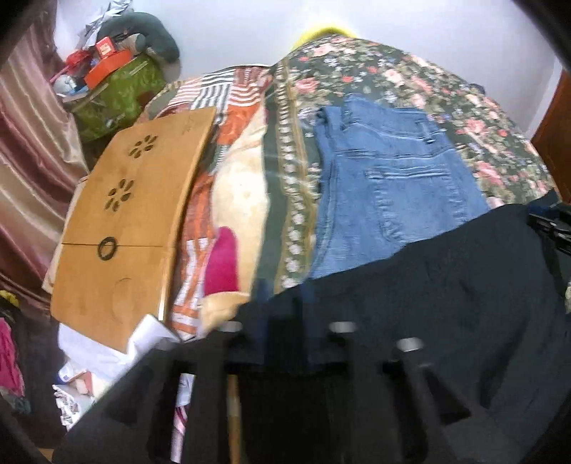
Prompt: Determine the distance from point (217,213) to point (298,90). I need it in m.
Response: 0.282 m

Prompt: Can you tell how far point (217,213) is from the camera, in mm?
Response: 254 mm

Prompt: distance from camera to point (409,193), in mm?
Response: 227 mm

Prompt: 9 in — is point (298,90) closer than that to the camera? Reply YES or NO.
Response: NO

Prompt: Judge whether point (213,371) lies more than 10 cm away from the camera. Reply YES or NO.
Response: NO

